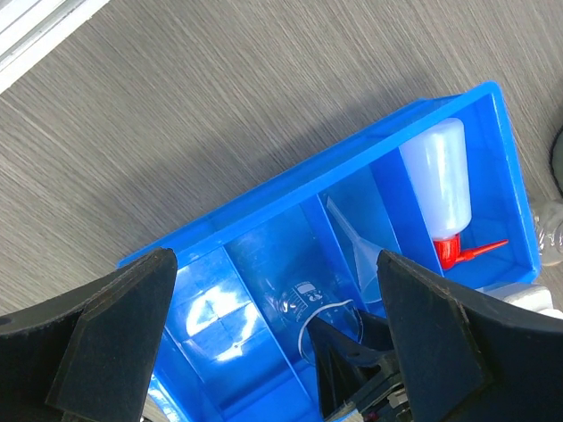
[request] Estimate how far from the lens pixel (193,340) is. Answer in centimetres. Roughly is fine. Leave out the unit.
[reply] 32
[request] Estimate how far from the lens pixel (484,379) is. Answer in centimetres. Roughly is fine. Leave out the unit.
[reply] 7
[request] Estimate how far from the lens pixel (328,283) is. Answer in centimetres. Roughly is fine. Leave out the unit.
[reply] 36
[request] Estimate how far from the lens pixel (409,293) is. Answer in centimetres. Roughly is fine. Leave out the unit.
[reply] 11
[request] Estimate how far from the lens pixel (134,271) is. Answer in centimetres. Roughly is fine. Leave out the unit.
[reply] 11
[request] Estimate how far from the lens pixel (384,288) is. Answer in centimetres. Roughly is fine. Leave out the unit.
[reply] 14
